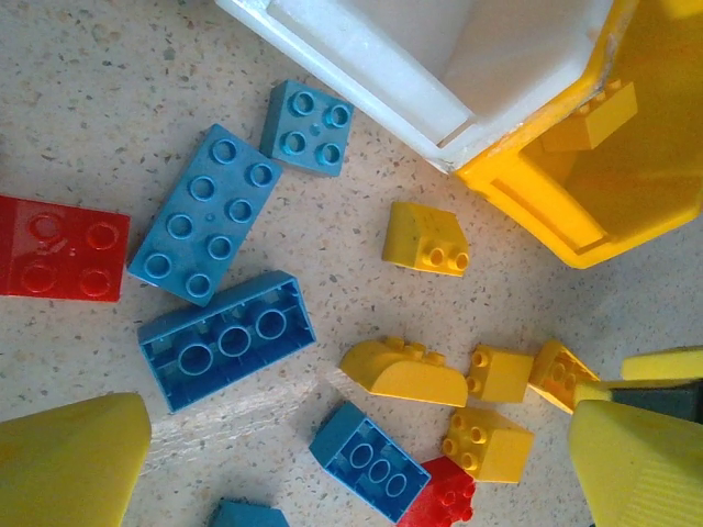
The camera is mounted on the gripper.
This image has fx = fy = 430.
(1) A bar sliding in from the left side of the image would reach which one last, the yellow brick at (491, 447) or the blue brick at (199, 231)?
Solution: The yellow brick
(2) If depth is the z coordinate along the optical axis, pointing away from the lens, is the depth of the blue brick at (199, 231) lower than that of the yellow brick at (491, 447)?
Solution: Yes
(3) Told to pick the object farther right in the photo, which should the robot choose: the blue lego at (353, 449) or the yellow brick at (491, 447)?
Solution: The yellow brick
(4) Reading the picture downward from its upper edge, which comes last, the yellow brick at (491, 447) or the blue brick at (199, 231)?
Solution: The yellow brick
(5) If the blue brick at (199, 231) tows the blue lego at (353, 449) behind it, which way is the pair heading in the image, right or left?
Solution: Left
